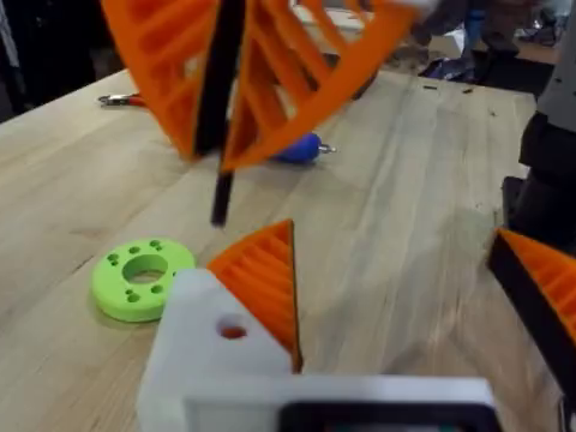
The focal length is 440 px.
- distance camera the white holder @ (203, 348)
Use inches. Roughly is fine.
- ~5 in
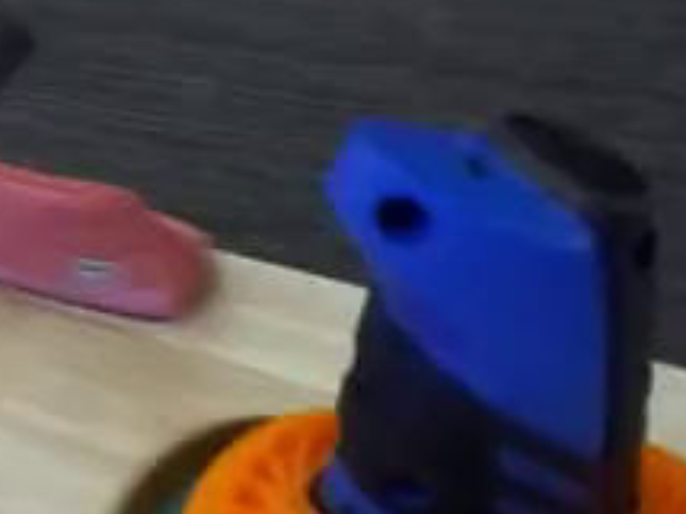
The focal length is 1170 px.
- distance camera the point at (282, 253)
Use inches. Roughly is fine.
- ~88 in
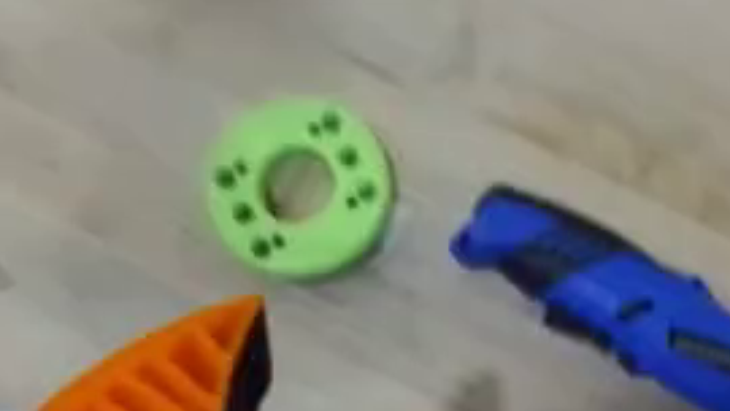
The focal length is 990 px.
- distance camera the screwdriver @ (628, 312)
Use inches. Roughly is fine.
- ~17 in
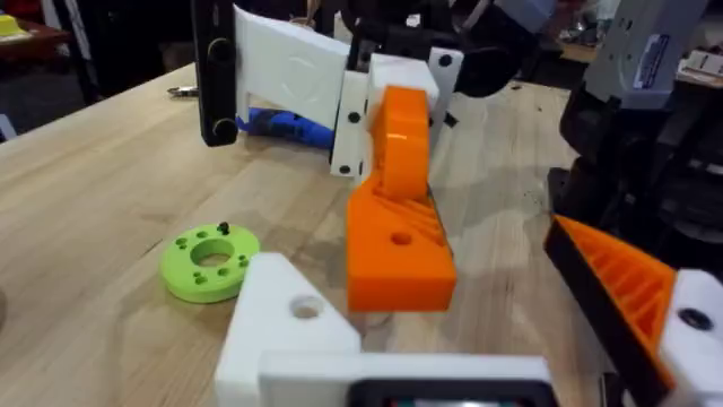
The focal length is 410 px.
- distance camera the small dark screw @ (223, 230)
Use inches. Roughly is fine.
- ~15 in
